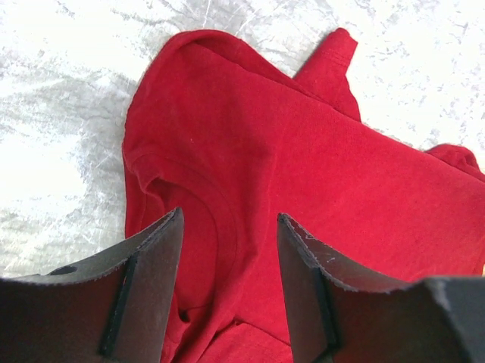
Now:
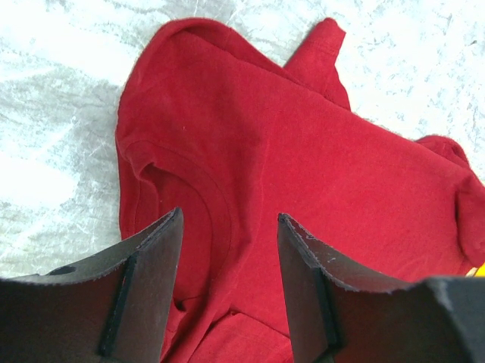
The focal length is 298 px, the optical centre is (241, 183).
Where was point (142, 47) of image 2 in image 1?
[150, 59]
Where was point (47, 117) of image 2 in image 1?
[54, 129]
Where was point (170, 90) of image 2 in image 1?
[177, 102]
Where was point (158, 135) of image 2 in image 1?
[164, 148]
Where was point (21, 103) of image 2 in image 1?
[29, 116]
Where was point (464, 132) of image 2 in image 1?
[477, 142]
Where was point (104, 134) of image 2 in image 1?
[111, 145]
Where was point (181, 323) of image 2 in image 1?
[185, 334]
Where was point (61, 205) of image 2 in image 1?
[67, 216]
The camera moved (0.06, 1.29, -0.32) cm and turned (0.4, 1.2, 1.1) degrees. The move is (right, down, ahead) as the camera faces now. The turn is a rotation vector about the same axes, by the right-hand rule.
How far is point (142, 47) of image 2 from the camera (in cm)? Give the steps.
In image 1: (150, 59)
Lens distortion: small
Without the rotation = (150, 59) rotated by (-0.4, -1.2, -1.1) degrees = (141, 62)
Disparity in y = 62 − 47 = 15 px
Pixels from centre = 62 − 183 = -121 px
Depth = (focal length × move down − pixels from centre × move ahead) / disparity = (298 × 1.29 − (-121) × (-0.32)) / 15 = (384.42 − 38.72) / 15 = 345.7 / 15 = 23.0 cm
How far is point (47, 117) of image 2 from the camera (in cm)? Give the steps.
In image 1: (54, 129)
Lens distortion: small
Without the rotation = (54, 129) rotated by (-0.4, -1.2, -1.1) degrees = (44, 134)
Disparity in y = 134 − 117 = 17 px
Pixels from centre = 134 − 183 = -49 px
Depth = (focal length × move down − pixels from centre × move ahead) / disparity = (298 × 1.29 − (-49) × (-0.32)) / 17 = (384.42 − 15.68) / 17 = 368.74 / 17 = 21.7 cm
